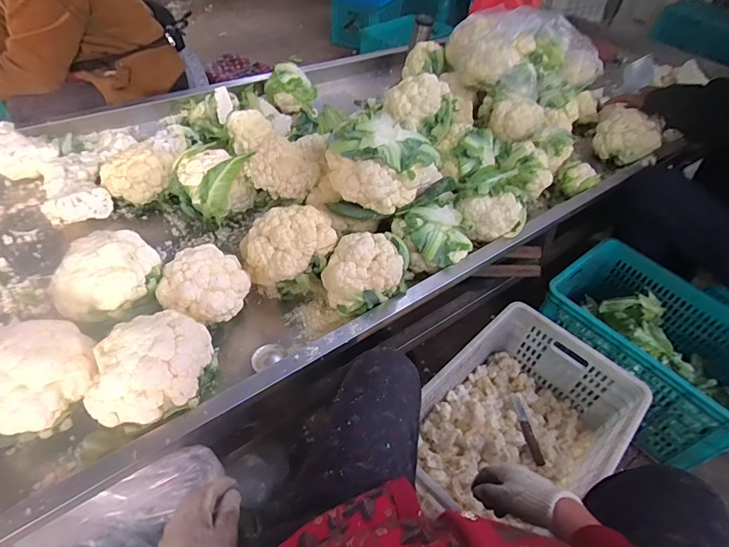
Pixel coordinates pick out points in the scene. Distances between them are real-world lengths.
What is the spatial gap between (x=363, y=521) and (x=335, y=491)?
0.197 ft

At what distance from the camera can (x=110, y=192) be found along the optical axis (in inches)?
38.98

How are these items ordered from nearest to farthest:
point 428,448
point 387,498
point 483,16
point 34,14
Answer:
point 387,498, point 428,448, point 34,14, point 483,16

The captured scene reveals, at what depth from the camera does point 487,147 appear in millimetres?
1061

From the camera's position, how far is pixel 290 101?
1363 mm

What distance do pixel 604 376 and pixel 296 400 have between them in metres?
0.735

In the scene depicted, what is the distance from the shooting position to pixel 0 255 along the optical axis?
891 mm

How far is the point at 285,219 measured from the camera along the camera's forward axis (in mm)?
812

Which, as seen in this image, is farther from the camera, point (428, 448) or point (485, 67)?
point (485, 67)

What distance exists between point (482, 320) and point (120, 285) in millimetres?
1035

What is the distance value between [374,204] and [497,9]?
3.235ft

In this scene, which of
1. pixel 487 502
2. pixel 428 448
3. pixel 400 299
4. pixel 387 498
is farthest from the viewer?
pixel 428 448

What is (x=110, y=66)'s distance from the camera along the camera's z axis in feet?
4.120

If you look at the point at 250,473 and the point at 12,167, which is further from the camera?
the point at 12,167

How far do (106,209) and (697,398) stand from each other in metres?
1.456

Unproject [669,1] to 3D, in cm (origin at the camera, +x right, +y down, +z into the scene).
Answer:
(149.9, -133.3, 208.9)

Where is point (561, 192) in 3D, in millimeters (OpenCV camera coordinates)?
(559, -230, 1205)

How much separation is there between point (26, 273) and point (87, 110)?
623mm

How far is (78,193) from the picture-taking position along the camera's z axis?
0.961 metres

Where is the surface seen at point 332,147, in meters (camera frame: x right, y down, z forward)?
(-0.061, -0.239, 0.810)

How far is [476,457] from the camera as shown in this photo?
93.5cm

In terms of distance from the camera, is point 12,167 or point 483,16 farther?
point 483,16

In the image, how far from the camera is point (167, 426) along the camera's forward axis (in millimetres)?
602
